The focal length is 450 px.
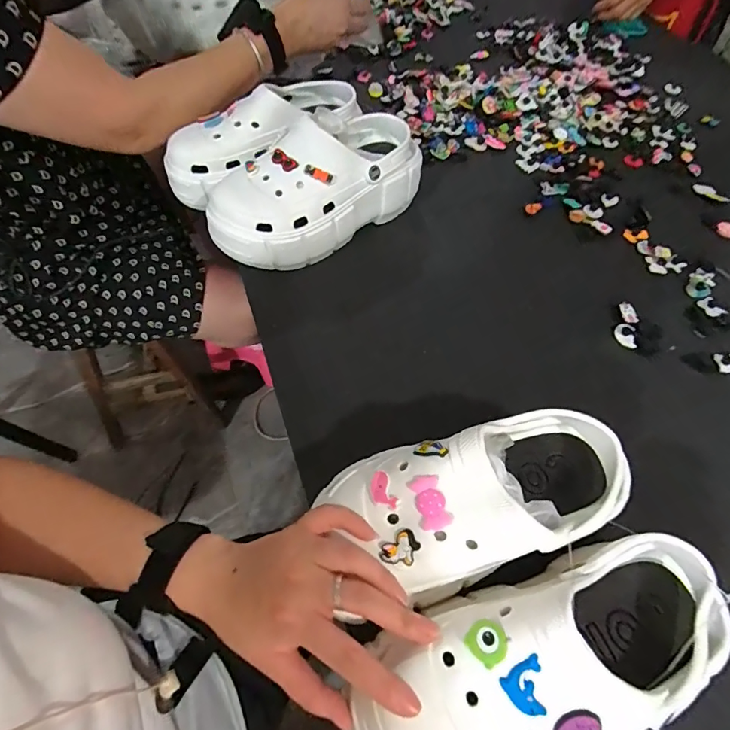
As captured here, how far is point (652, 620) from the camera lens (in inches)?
12.04

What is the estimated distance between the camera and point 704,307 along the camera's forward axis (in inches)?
21.03

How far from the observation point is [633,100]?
76.9 centimetres

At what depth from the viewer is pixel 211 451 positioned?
3.950 ft

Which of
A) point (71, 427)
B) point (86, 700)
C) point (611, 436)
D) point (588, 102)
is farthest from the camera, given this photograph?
point (71, 427)

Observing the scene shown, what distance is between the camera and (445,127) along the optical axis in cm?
69.9

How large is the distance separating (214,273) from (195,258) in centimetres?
5.7

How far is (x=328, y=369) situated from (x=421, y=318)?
118 mm

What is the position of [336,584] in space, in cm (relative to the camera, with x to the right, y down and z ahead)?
(-1.8, 13.2, 27.3)

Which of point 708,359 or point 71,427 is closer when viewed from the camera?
point 708,359

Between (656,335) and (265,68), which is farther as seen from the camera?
(265,68)

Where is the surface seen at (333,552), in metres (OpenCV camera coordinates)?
(-0.021, 0.120, 0.287)

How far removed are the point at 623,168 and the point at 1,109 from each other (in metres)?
0.806

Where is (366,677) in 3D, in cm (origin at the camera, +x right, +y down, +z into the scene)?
(0.0, 17.3, 25.1)

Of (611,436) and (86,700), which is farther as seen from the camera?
(611,436)

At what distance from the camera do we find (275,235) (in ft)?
1.584

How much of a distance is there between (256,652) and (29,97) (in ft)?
1.905

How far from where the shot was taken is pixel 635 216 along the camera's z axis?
0.617 m

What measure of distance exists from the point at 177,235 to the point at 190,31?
0.313m

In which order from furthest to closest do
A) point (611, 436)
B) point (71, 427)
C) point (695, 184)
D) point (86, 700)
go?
point (71, 427) → point (695, 184) → point (611, 436) → point (86, 700)

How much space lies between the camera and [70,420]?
4.061ft

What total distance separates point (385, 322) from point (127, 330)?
0.511m

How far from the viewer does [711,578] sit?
0.289 metres
